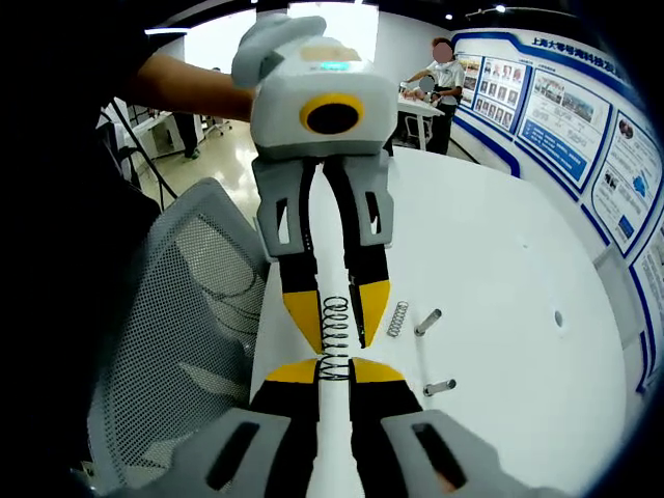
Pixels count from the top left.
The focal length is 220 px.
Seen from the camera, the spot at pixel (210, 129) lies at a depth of 311.4 centimeters.
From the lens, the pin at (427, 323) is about 24.7 centimeters away.
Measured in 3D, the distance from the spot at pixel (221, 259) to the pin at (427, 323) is 28.6 centimeters.
